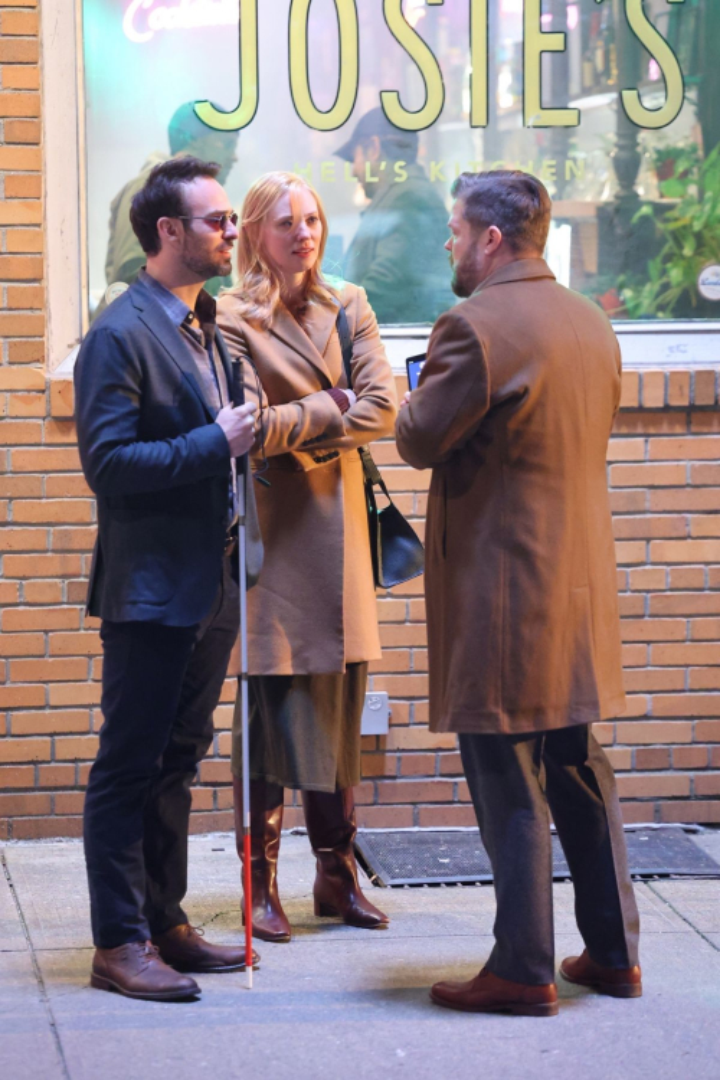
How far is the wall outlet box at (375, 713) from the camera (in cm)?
1089.1
